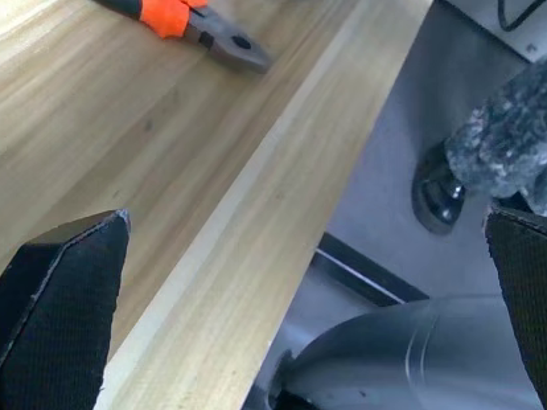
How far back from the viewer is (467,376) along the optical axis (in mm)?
355

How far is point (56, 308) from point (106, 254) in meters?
0.021

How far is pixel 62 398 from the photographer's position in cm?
7.3

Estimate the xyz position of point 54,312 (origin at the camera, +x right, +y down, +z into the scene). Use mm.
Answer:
(-30, 15, 71)

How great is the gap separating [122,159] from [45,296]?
6.96 inches

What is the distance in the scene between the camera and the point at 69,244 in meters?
0.078

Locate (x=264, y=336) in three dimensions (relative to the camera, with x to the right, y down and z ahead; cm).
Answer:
(-0.4, 5.7, 23.0)

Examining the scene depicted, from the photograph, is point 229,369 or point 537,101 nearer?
point 229,369

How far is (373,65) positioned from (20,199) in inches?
10.02

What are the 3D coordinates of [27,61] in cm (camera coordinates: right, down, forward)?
(-11.7, -6.8, 24.0)

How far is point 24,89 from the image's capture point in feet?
0.763

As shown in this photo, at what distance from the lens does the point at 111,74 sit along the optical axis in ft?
0.848

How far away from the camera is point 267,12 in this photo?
34.1 cm

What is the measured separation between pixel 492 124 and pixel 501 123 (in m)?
0.025

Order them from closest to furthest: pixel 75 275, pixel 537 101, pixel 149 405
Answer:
1. pixel 75 275
2. pixel 149 405
3. pixel 537 101

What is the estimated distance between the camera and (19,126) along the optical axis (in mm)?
223

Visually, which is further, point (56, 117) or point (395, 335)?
point (395, 335)

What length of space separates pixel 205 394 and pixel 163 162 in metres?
0.106

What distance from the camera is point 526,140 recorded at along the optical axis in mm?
1093

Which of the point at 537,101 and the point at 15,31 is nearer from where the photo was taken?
the point at 15,31

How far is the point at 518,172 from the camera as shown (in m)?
1.152

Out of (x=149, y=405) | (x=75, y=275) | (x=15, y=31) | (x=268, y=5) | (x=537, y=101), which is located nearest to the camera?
(x=75, y=275)

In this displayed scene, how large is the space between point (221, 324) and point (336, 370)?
0.261 meters
